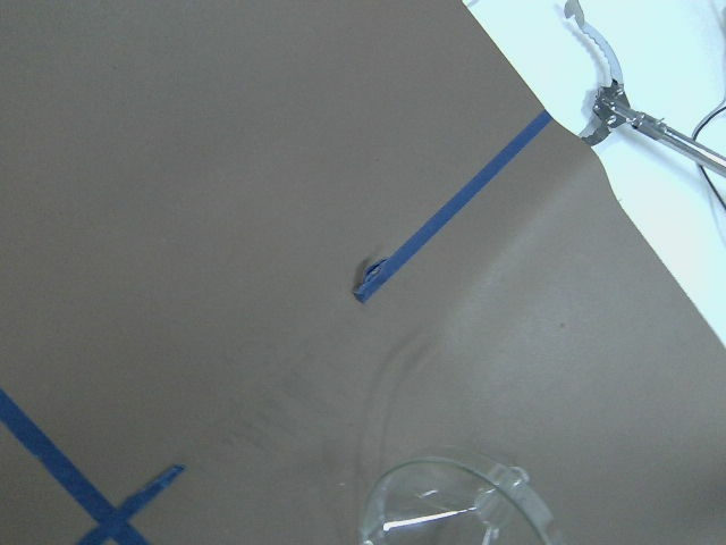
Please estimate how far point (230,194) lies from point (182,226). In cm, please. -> 3.5 cm
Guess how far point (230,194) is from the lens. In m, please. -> 0.316 m
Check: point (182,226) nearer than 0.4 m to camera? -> Yes
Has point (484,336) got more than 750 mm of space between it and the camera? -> No
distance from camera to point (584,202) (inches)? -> 16.4 in
